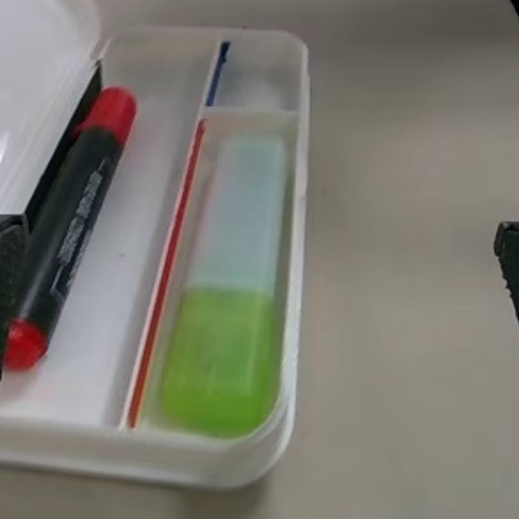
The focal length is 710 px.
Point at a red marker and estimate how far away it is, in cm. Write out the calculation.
Pixel: (59, 240)
Edge pixels: (39, 218), (87, 236)
Span in pixels = √((87 - 39)² + (236 - 218)²) = 51 px
True span ≈ 1.4 cm
Depth = focal length × true span / span in pixels = 710 × 1.4 / 51 = 19.5 cm
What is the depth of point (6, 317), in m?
0.095
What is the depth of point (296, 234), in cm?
20.2
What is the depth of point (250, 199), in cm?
21.0
